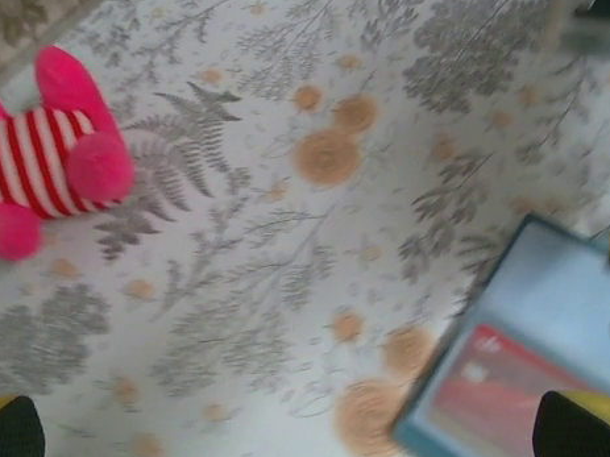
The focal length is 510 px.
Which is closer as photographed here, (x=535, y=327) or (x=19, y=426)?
(x=19, y=426)

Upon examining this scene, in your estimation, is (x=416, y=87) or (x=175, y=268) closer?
(x=175, y=268)

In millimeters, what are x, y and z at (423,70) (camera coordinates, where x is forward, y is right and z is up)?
(385, 88, 117)

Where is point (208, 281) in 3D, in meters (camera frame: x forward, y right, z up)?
(0.321, -0.061, -0.033)

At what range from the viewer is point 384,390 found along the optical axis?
28.4 centimetres

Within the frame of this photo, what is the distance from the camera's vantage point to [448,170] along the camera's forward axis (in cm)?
34.4

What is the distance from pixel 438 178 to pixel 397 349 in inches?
4.63

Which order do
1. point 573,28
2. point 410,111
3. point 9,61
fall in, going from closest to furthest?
point 573,28, point 410,111, point 9,61

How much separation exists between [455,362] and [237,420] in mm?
122

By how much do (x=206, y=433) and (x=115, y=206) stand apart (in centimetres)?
16.8

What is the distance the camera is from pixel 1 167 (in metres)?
0.295

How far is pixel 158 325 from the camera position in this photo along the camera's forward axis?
31.0 centimetres

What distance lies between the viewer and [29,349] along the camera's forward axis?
0.310 meters

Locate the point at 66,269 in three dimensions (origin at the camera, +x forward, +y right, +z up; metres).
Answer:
(0.333, -0.159, -0.027)

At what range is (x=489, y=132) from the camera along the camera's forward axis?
0.355 meters

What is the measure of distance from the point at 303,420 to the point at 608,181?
0.239 meters

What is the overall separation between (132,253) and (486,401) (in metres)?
0.230

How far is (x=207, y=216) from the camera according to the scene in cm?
34.3

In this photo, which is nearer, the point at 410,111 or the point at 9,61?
the point at 410,111

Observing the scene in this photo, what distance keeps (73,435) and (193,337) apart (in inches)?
3.40

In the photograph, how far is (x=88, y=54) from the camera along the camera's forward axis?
0.425 meters

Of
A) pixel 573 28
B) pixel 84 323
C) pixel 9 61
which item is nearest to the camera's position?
pixel 573 28

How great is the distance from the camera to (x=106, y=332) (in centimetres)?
31.1
